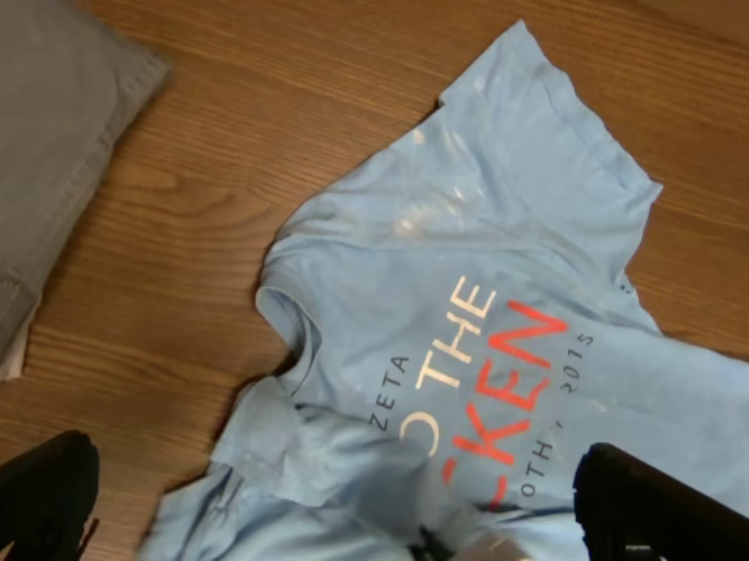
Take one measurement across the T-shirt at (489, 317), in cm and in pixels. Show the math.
True size ~ 36.8 cm
Edges: (489, 49), (489, 529)
Apparent size = 529 - 49 = 480 px
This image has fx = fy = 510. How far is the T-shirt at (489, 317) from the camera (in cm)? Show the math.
Distance = focal length * true size / apparent size = 510 * 36.8 / 480 = 39.1 cm
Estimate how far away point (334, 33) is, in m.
0.369
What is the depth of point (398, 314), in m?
0.378
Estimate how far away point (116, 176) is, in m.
0.340
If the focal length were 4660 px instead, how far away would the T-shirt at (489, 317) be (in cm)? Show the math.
Distance = focal length * true size / apparent size = 4660 * 36.8 / 480 = 357.3 cm
